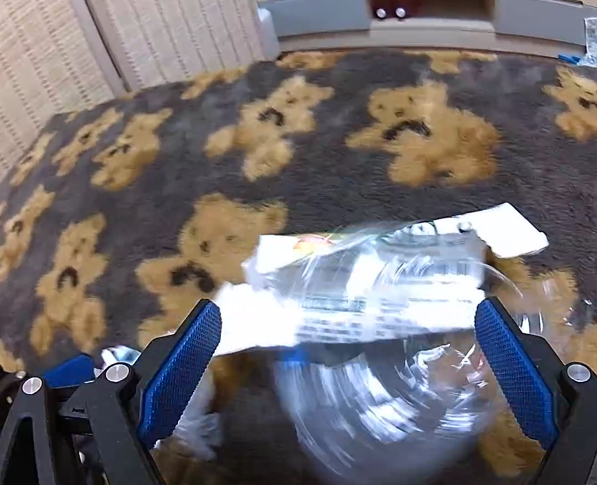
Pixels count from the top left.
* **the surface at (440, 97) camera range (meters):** 0.247
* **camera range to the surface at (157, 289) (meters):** 0.204
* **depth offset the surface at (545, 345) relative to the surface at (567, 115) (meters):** -0.125
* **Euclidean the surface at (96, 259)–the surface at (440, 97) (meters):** 0.309
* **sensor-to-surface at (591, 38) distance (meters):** 0.750
